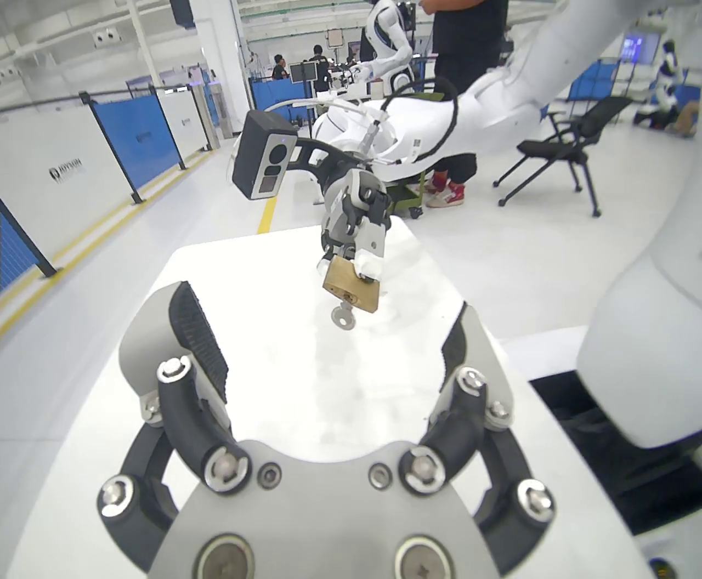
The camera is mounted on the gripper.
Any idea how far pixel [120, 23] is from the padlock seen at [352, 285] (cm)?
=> 601 cm
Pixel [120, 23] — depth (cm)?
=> 339 cm
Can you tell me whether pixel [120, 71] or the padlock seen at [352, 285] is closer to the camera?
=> The padlock seen at [352, 285]
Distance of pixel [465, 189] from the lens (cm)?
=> 227 cm
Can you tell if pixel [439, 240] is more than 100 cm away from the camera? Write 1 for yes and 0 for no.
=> 1
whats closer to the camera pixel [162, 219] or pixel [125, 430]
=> Pixel [125, 430]
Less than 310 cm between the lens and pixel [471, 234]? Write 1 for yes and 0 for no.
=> 1
